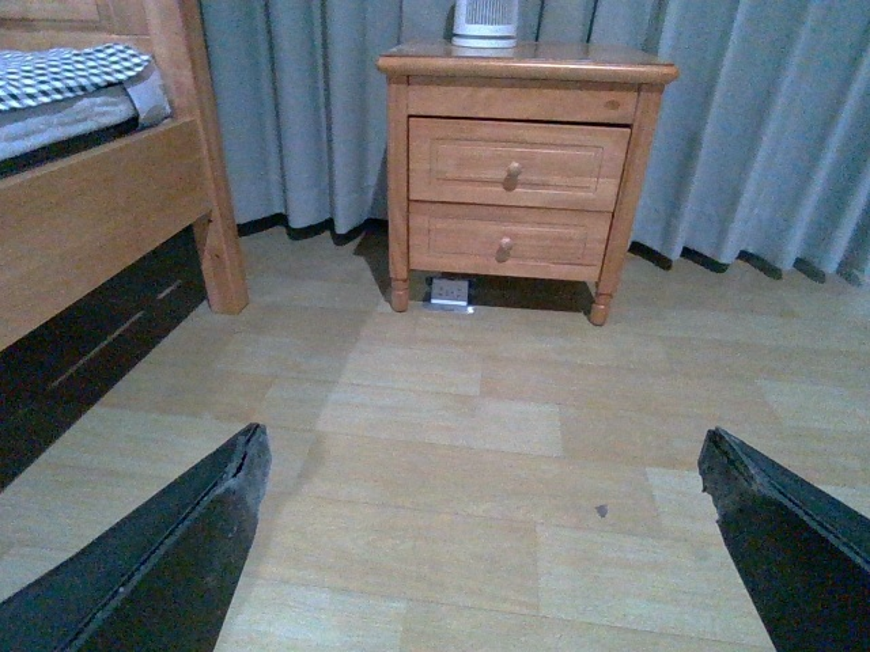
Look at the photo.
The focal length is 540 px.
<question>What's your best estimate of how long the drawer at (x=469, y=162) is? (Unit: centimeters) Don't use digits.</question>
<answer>thirty-five centimetres</answer>
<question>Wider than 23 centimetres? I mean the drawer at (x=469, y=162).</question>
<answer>no</answer>
